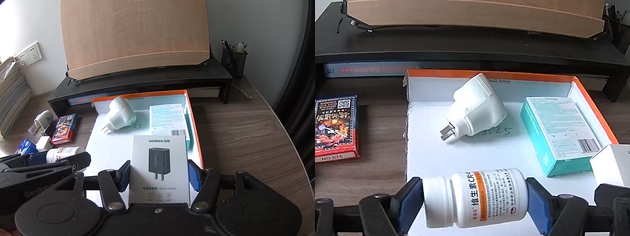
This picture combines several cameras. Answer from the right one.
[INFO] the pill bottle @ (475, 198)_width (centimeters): 3
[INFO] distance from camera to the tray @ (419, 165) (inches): 11
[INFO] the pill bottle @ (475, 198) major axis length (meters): 0.05
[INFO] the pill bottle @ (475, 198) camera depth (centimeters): 13
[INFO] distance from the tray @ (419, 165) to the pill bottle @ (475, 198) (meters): 0.15
